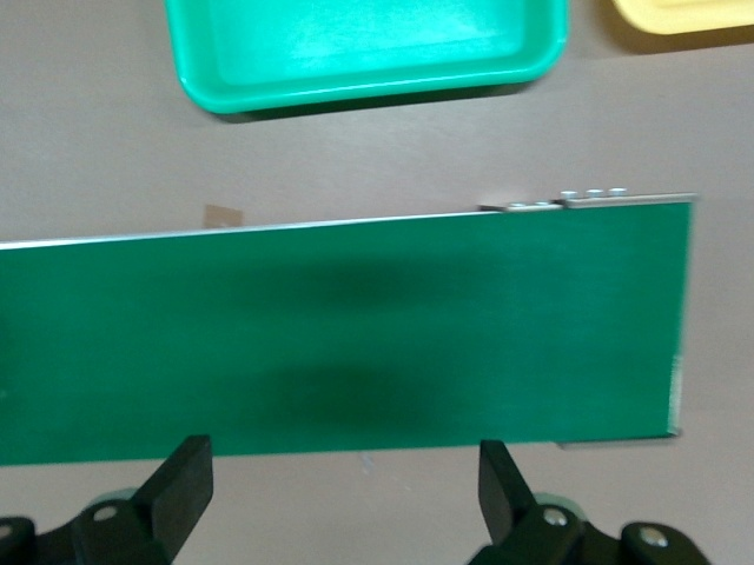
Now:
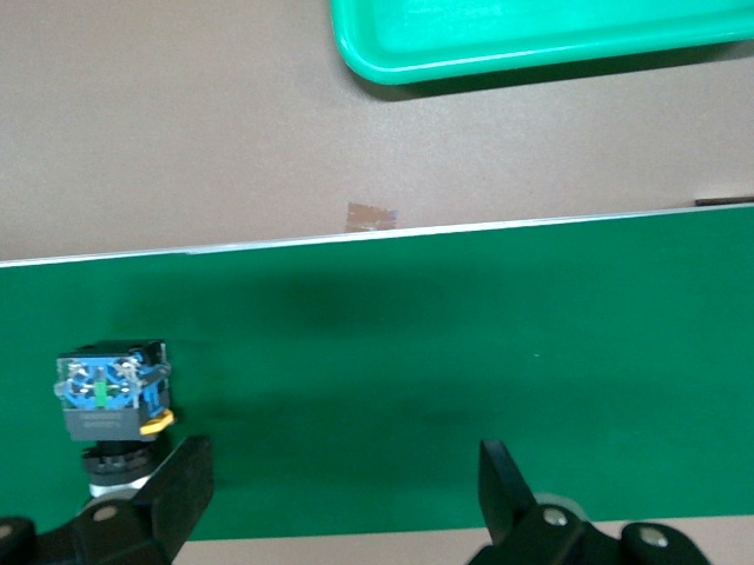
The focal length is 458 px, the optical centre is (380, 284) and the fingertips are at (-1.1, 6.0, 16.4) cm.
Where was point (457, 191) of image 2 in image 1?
[291, 196]
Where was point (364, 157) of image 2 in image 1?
[214, 167]
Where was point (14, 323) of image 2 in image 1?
out of view
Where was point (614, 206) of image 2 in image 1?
[414, 209]
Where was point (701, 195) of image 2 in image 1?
[481, 202]
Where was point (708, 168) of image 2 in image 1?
[486, 181]
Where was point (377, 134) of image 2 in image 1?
[223, 149]
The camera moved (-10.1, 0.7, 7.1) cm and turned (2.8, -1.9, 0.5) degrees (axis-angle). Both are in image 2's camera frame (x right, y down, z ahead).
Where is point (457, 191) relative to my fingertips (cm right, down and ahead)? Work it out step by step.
In image 1: (291, 196)
Lens distortion: small
Corrected for the turn = (291, 196) rotated by (-2.8, 1.9, -0.5) degrees = (307, 220)
Disparity in x = 307 − 457 = -150 px
Pixels from centre = 307 − 380 = -73 px
Depth = (focal length × move right − pixels from centre × move ahead) / disparity = (458 × (-10.1) − (-73) × 7.1) / (-150) = (-4625.8 − (-518.3)) / (-150) = -4107.5 / (-150) = 27.4 cm
Right of the camera = (x − centre x) × depth / focal length = (457 − 380) × 27.4 / 458 = 4.6 cm
Down from the camera = (y − centre y) × depth / focal length = (191 − 284) × 27.4 / 458 = -5.6 cm
From the fingertips = (right, down, depth) − fingertips = (4.6, -5.6, 27.4) − (-1.1, 6.0, 16.4) = (5.7, -11.6, 11.0) cm
Between the fingers? no
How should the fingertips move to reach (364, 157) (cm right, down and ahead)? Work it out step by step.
In image 1: (214, 167)
Lens distortion: small
Corrected for the turn = (214, 167) rotated by (-2.8, 1.9, -0.5) degrees = (232, 193)
Disparity in x = 232 − 364 = -132 px
Pixels from centre = 232 − 380 = -148 px
Depth = (focal length × move right − pixels from centre × move ahead) / disparity = (458 × (-10.1) − (-148) × 7.1) / (-132) = (-4625.8 − (-1050.8)) / (-132) = -3575 / (-132) = 27.1 cm
Right of the camera = (x − centre x) × depth / focal length = (364 − 380) × 27.1 / 458 = -0.9 cm
Down from the camera = (y − centre y) × depth / focal length = (157 − 284) × 27.1 / 458 = -7.5 cm
From the fingertips = (right, down, depth) − fingertips = (-0.9, -7.5, 27.1) − (-1.1, 6.0, 16.4) = (0.2, -13.5, 10.7) cm
Between the fingers? no
